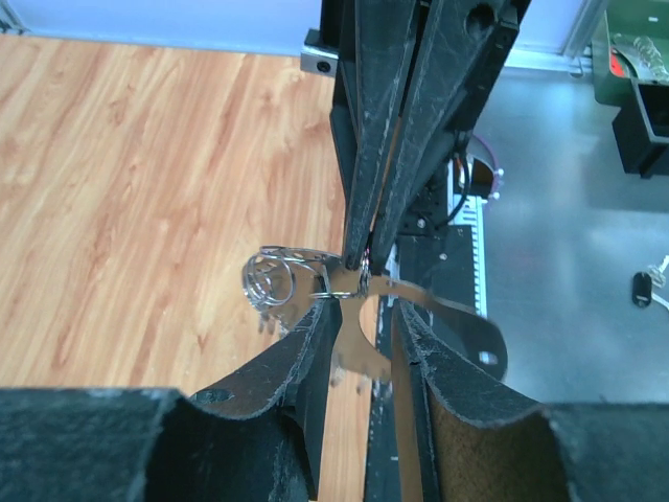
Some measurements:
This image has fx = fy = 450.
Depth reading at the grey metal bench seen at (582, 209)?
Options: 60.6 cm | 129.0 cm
60.6 cm
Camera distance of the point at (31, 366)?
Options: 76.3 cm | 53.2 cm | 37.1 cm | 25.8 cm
53.2 cm
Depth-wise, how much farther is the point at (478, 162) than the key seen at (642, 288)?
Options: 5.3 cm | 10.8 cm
10.8 cm
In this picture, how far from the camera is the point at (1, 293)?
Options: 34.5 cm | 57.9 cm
57.9 cm
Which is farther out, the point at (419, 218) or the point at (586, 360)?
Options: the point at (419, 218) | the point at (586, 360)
the point at (419, 218)
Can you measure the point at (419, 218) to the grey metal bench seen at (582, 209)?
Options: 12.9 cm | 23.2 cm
23.2 cm
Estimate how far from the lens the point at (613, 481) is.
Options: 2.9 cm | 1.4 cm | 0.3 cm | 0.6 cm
2.9 cm
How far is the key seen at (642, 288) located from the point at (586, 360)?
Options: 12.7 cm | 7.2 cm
12.7 cm
